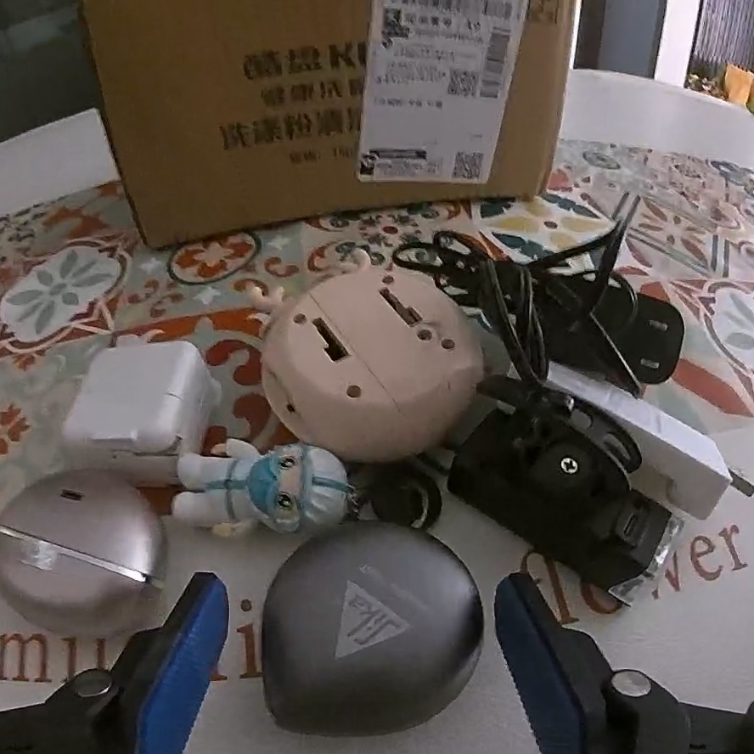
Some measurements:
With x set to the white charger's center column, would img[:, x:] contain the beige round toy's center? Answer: yes
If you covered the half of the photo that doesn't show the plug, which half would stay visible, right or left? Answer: right
